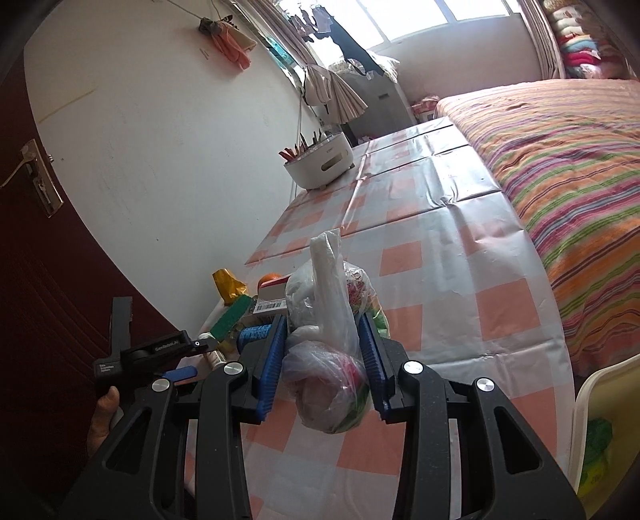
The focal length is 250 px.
Say the depth of the point at [361, 75]. Give it in millimeters. Leave out the unit.
Answer:
1390
The point at [492, 295] vs the point at [345, 363], which is nearer the lens?
Answer:
point at [345, 363]
Could you figure out which of the point at [398, 159] and the point at [116, 335] is farther away?
Answer:
point at [398, 159]
distance the point at [345, 363] and the point at [116, 335]
Give it in millimeters. Leave out the unit.
Answer:
248
